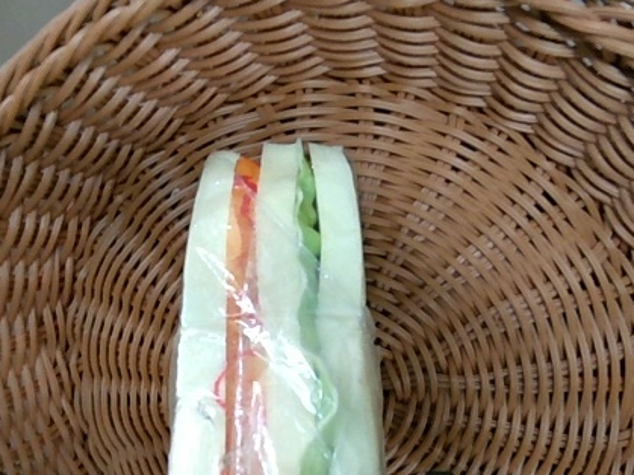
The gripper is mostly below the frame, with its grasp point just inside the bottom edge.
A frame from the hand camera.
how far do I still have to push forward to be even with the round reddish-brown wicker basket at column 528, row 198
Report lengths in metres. Around 0.046 m.
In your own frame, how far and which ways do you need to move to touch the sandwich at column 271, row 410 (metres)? Right: 0.008 m, up: 0.023 m and back: 0.022 m.
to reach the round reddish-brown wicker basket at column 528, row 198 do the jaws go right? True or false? True.
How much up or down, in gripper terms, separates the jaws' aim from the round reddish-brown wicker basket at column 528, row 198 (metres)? Up: 0.069 m.
